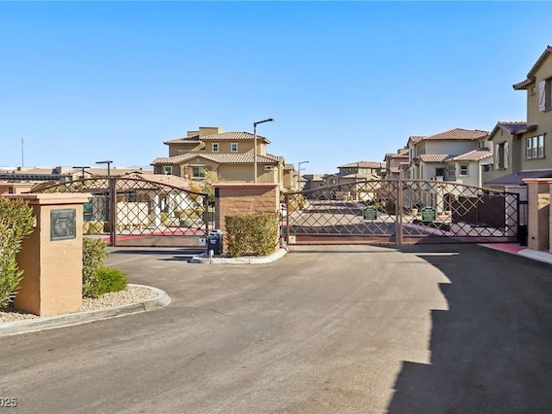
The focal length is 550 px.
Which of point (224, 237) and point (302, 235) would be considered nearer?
point (224, 237)

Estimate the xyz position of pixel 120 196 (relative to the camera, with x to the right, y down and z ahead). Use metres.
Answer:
(-11.04, -0.73, 39.10)

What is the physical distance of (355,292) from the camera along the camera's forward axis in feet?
38.9

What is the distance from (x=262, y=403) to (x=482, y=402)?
2227 mm

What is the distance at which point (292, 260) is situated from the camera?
1742 cm

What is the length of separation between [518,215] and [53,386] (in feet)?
64.2

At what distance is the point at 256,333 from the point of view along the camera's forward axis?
8.26 meters

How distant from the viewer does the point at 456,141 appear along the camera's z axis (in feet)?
204

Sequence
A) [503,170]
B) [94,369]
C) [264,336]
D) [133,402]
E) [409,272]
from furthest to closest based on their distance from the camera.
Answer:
1. [503,170]
2. [409,272]
3. [264,336]
4. [94,369]
5. [133,402]

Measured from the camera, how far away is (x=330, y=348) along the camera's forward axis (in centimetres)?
748

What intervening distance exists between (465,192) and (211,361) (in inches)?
1850

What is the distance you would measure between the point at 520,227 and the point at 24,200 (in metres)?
18.6

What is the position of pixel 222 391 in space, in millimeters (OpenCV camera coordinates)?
(-574, 1958, 5841)

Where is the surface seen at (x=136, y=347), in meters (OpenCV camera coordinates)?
(-1.89, 1.91, 7.45)

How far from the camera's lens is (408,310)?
9.93 m

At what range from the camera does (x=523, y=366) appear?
674 centimetres

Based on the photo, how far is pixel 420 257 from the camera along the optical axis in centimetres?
1828

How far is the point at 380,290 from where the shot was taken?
39.7ft

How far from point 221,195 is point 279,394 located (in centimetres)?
1350

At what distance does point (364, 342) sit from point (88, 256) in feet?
17.3

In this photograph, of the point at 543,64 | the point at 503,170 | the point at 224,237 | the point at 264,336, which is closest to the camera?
the point at 264,336

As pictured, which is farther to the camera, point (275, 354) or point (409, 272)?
point (409, 272)

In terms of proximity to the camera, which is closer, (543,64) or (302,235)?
(302,235)
